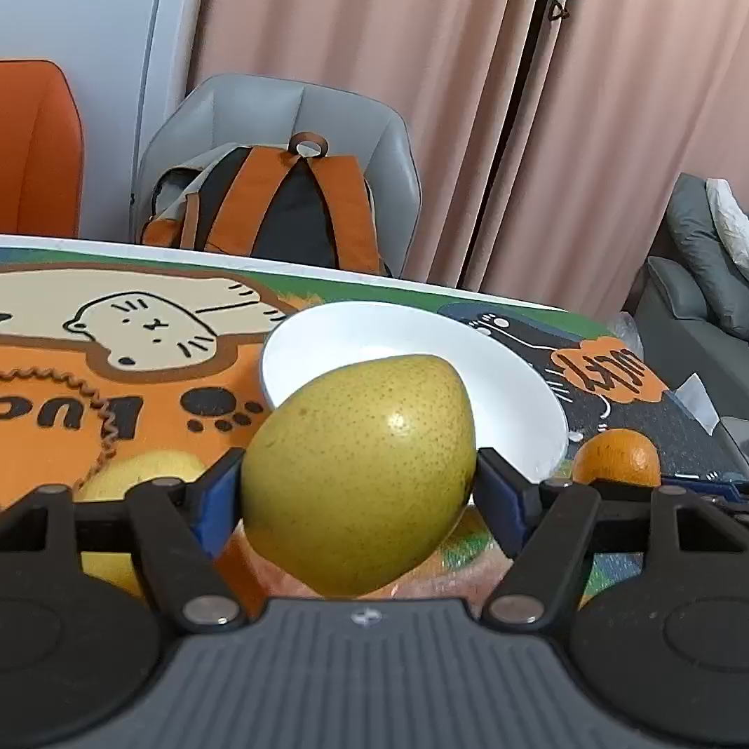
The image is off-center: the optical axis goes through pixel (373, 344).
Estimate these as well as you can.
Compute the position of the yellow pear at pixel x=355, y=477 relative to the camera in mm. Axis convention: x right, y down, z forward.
-2, 33, 114
